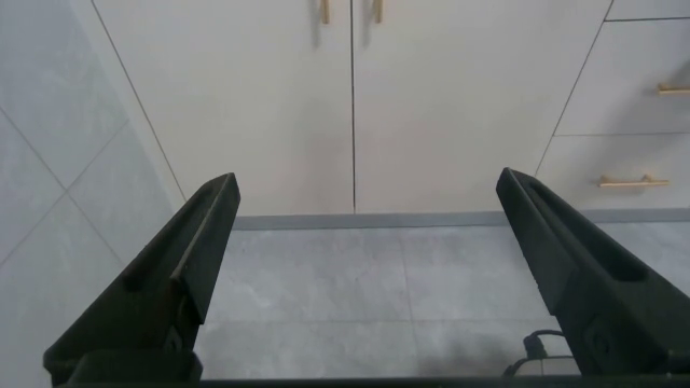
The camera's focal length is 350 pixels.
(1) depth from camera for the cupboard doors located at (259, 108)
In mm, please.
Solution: 678
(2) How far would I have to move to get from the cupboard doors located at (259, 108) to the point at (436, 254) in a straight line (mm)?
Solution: 594
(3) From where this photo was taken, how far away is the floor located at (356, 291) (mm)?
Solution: 882
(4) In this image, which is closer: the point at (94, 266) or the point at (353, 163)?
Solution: point at (94, 266)
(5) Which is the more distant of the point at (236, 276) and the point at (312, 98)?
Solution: point at (236, 276)
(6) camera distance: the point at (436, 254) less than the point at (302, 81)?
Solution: No.
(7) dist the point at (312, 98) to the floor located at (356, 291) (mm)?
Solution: 486
